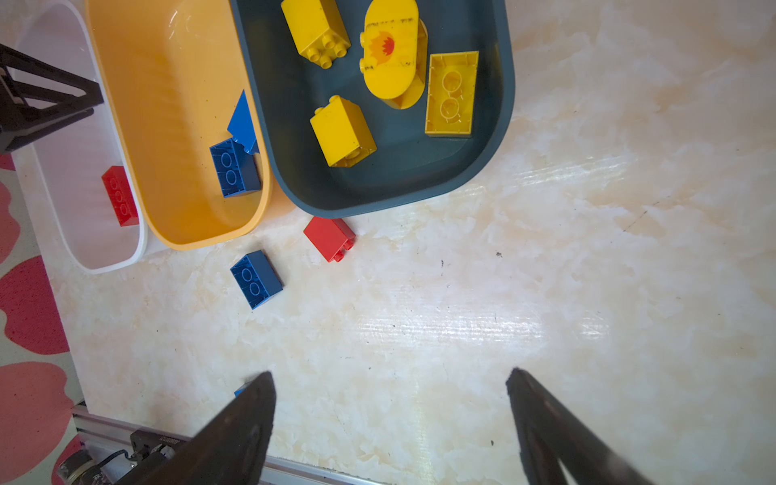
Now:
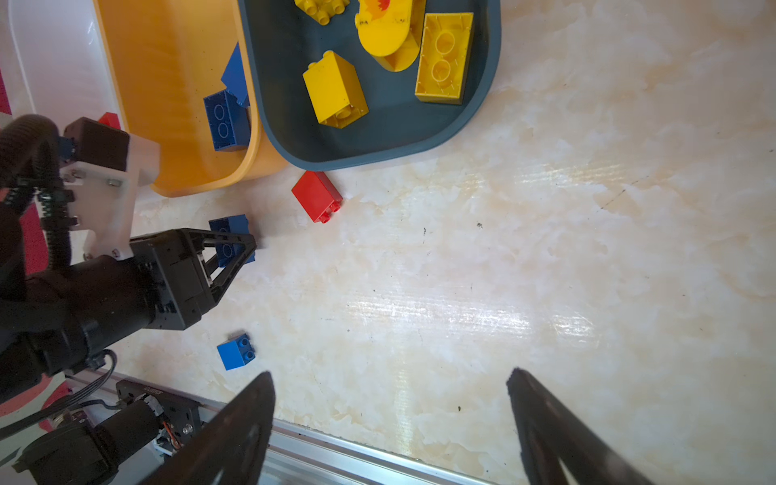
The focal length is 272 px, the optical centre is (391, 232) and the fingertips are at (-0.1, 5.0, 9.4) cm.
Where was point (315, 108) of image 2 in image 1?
[325, 152]
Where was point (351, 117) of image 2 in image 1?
[360, 156]
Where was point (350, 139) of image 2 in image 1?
[359, 177]
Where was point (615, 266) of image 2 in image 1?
[643, 288]
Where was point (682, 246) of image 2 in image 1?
[712, 264]
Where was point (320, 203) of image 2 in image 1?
[333, 242]
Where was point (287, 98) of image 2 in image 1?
[295, 144]
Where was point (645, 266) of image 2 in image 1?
[675, 287]
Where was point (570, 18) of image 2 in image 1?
[575, 47]
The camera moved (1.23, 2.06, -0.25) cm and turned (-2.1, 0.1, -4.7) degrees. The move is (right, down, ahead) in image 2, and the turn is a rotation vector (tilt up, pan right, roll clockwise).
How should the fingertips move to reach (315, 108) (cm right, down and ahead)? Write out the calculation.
In image 1: (325, 152)
Lens distortion: small, but non-square pixels can throw off triangulation
Estimated depth ~ 21.5 cm
Right of the camera ~ -6.0 cm
Down from the camera ~ -9.2 cm
From the fingertips = (right, down, depth) - fingertips = (-6.0, -9.2, 21.5) - (-0.1, 5.0, 9.4) = (-5.9, -14.2, 12.1) cm
Between the fingers? no
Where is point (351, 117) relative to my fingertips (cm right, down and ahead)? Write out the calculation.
In image 1: (360, 156)
Lens distortion: small, but non-square pixels can throw off triangulation
Estimated depth ~ 23.0 cm
Right of the camera ~ -3.4 cm
Down from the camera ~ -9.1 cm
From the fingertips = (right, down, depth) - fingertips = (-3.4, -9.1, 23.0) - (-0.1, 5.0, 9.4) = (-3.3, -14.1, 13.6) cm
Between the fingers? no
